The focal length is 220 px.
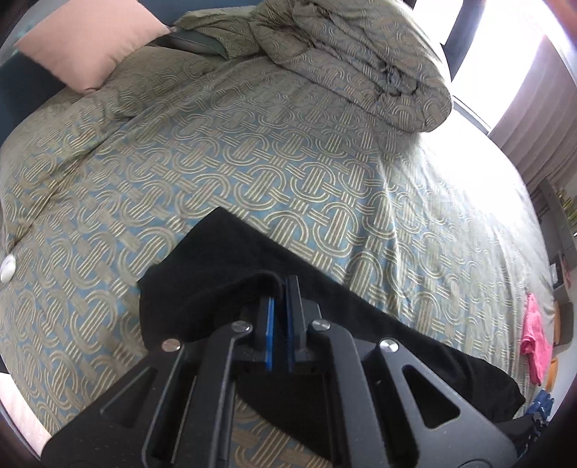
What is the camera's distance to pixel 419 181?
0.39 metres

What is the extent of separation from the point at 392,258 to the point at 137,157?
1.449ft

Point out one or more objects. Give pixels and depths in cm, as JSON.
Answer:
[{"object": "patterned bedspread", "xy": [216, 162], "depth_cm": 32.9}, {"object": "black pants", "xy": [224, 259], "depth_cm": 24.6}]

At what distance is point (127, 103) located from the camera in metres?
0.34

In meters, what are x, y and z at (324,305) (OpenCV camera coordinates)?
(0.048, 0.086, 0.235)

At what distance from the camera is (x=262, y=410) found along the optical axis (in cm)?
16.8

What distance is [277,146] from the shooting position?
363 mm

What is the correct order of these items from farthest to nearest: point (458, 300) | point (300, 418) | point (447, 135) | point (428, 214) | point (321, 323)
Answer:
point (447, 135) > point (428, 214) > point (458, 300) > point (300, 418) > point (321, 323)

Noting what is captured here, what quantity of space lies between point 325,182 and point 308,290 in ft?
0.57

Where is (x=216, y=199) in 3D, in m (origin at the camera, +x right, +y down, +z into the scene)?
(-0.088, -0.039, 0.295)

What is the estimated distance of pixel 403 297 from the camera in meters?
0.26

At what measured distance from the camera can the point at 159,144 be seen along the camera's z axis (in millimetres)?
335

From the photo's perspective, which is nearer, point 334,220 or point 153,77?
point 334,220

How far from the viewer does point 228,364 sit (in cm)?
5.8

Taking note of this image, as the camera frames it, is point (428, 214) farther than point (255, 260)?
Yes

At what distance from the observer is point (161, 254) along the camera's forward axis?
24.5 centimetres

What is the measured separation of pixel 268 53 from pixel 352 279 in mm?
712

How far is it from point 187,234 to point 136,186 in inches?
5.19
